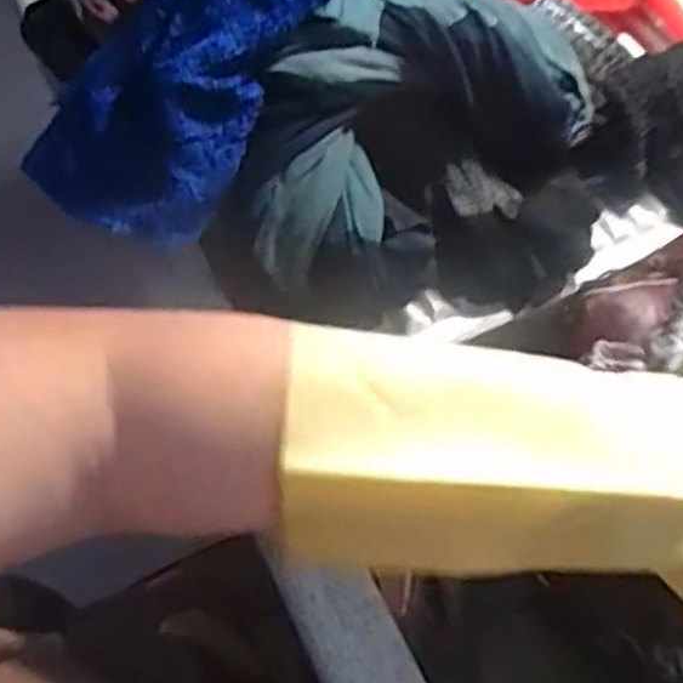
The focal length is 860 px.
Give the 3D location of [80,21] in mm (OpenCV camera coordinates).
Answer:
(-127, -156, 412)

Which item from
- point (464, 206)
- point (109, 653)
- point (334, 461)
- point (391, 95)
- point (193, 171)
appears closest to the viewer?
point (334, 461)

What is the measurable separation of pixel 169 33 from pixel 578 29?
0.979ft

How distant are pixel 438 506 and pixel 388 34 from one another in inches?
8.60

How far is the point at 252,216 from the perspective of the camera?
1.303 ft

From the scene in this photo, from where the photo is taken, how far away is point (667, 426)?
1.008 ft

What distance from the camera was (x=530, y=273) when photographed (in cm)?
47.5

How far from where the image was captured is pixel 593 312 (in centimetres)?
47.1

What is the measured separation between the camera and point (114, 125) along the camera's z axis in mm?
368

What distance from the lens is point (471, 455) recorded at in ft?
0.952

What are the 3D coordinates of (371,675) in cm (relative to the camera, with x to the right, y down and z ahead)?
(1.3, 13.4, 36.3)

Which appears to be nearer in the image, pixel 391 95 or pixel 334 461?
pixel 334 461

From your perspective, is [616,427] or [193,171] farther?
[193,171]

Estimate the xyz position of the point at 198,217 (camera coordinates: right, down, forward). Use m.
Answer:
(-0.063, -0.055, 0.379)

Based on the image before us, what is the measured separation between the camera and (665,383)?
32.7 centimetres

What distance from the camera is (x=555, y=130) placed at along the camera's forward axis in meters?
0.445

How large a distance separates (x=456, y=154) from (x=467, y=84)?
42 millimetres

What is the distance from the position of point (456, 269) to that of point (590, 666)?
7.86 inches

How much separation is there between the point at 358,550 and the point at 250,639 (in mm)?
263

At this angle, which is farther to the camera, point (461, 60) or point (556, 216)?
point (556, 216)

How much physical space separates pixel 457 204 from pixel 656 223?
0.144m

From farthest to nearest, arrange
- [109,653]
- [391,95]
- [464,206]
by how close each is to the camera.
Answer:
[109,653] > [464,206] > [391,95]

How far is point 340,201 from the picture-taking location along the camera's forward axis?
39.7 cm
